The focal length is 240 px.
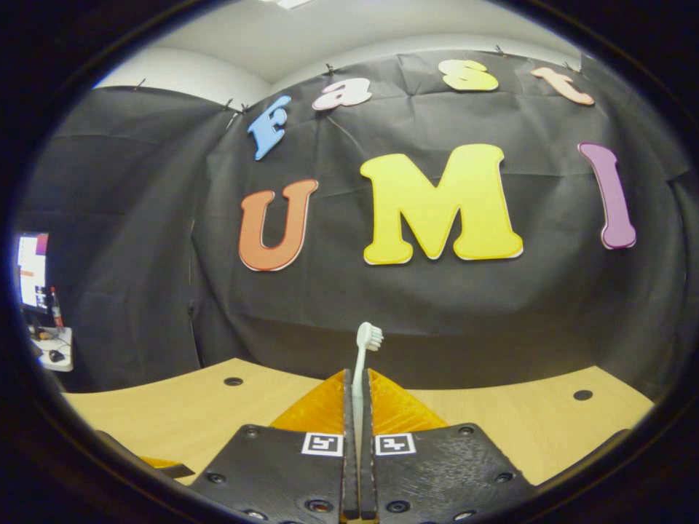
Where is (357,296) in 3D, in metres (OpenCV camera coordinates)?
(0.020, 0.094, 0.553)

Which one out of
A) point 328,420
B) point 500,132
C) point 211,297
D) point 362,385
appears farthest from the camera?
point 211,297

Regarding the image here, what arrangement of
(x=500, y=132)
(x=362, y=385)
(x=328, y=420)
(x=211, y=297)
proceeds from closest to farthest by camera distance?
(x=328, y=420) → (x=362, y=385) → (x=500, y=132) → (x=211, y=297)

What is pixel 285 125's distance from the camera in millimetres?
781

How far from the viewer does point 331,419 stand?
0.081 metres

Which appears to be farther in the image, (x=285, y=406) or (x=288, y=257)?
(x=288, y=257)

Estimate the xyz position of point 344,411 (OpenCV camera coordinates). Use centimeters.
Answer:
(-0.3, 7.9, 8.8)

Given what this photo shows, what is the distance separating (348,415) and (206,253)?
0.904 meters

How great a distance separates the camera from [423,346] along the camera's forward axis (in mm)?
481

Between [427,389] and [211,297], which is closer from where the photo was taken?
[427,389]

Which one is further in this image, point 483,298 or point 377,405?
point 483,298

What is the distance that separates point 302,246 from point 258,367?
489 millimetres

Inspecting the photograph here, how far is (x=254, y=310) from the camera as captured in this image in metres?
0.680

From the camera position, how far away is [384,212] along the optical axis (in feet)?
1.826

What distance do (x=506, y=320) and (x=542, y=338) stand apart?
0.119 meters

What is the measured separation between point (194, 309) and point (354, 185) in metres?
0.806

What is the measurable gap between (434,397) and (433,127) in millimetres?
806

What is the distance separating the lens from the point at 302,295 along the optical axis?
0.617 metres

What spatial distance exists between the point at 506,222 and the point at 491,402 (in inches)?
18.46

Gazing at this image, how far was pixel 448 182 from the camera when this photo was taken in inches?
19.23

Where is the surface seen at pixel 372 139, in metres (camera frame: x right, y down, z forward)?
(0.063, -0.412, 0.601)

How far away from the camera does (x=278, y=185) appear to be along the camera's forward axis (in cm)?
73.2

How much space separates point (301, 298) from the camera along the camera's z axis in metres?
0.617
